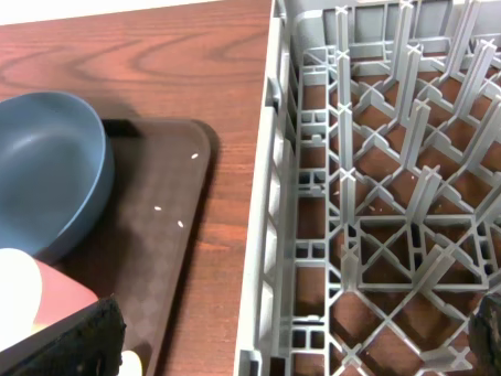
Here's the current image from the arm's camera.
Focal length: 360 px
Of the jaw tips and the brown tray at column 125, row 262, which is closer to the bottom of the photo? The jaw tips.
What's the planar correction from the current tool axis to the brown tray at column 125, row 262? Left: 0.152 m; down: 0.117 m.
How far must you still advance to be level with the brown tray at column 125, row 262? 0.196 m.
